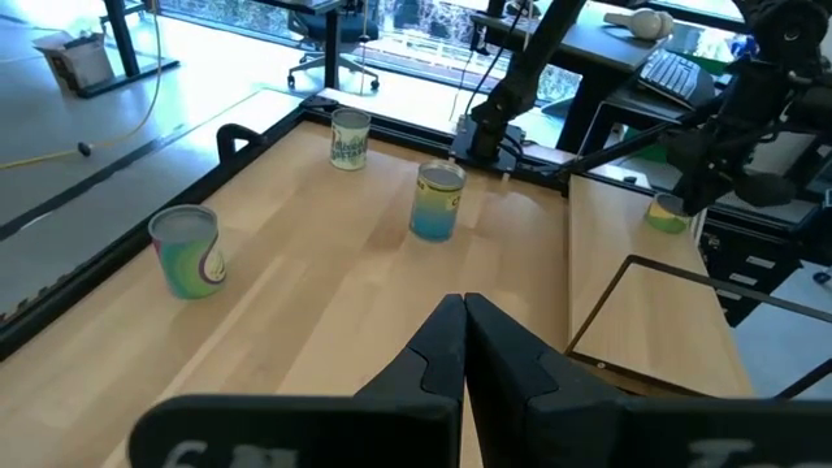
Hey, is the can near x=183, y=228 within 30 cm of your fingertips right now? no
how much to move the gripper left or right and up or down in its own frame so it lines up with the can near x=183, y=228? left by 26.1 cm, down by 8.6 cm
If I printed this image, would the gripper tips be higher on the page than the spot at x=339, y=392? yes
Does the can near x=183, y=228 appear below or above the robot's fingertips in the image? above
